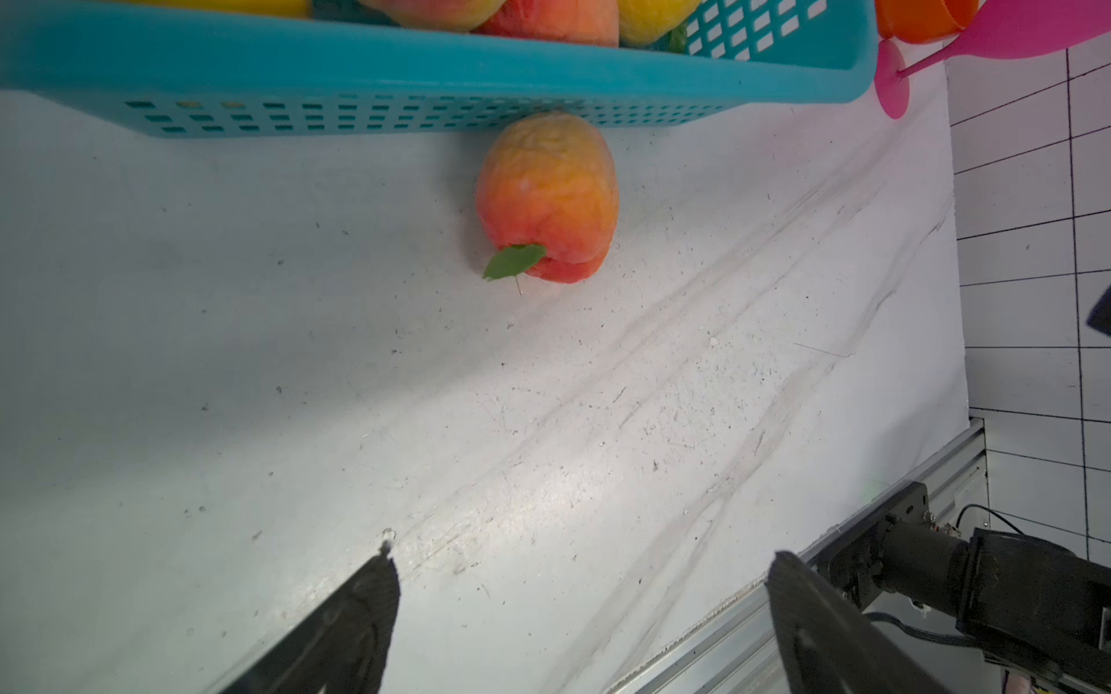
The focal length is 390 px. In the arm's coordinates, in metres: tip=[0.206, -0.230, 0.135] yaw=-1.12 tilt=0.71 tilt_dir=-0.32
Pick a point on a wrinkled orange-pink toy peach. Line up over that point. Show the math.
Wrinkled orange-pink toy peach: pixel (550, 198)
Spot straight below the gripper: (452, 459)
Gap right in the picture ≈ 0.023 m
Gap up in the picture ≈ 0.107 m
Picture right, in the arm's axes = (cos(yaw), sin(yaw)) = (cos(-1.12), sin(-1.12)) = (0.436, -0.900)
Picture up, in the arm's axes = (-sin(yaw), cos(yaw)) = (0.900, 0.436)
Move = gap right × picture right + gap up × picture up = 0.023 × (0.436, -0.900) + 0.107 × (0.900, 0.436) = (0.106, 0.026) m
Goal = tip + move = (0.206, -0.230) + (0.106, 0.026) = (0.312, -0.204) m
Length of the move = √(0.106² + 0.026²) = 0.109 m
Lined up already (within 0.02 m)? 0.109 ≥ 0.02, so no
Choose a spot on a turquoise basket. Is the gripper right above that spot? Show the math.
Turquoise basket: pixel (175, 73)
Spot straight below the gripper: (452, 459)
Gap right in the picture ≈ -0.075 m
Gap up in the picture ≈ 0.097 m
Picture right, in the arm's axes = (cos(yaw), sin(yaw)) = (cos(-1.12), sin(-1.12)) = (0.436, -0.900)
Picture up, in the arm's axes = (-sin(yaw), cos(yaw)) = (0.900, 0.436)
Move = gap right × picture right + gap up × picture up = -0.075 × (0.436, -0.900) + 0.097 × (0.900, 0.436) = (0.055, 0.110) m
Goal = tip + move = (0.206, -0.230) + (0.055, 0.110) = (0.261, -0.120) m
Length of the move = √(0.055² + 0.110²) = 0.123 m
Lined up (within 0.02 m)? 0.123 ≥ 0.02, so no
